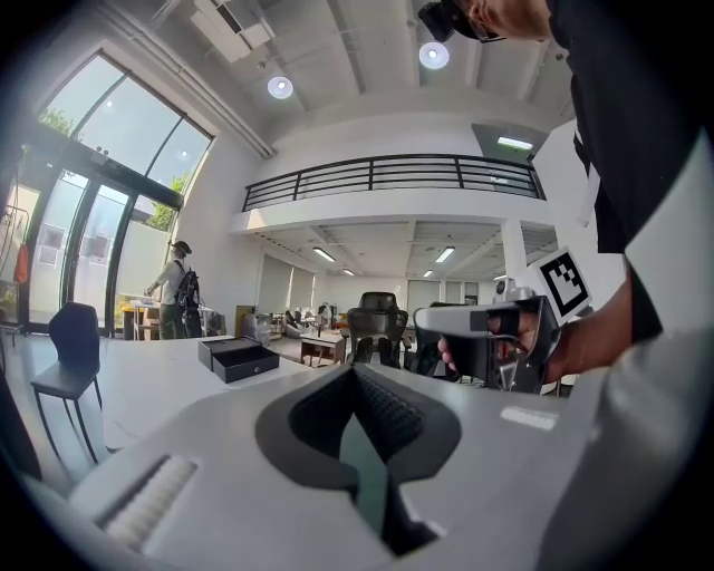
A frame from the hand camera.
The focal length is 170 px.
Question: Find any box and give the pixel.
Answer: <239, 357>

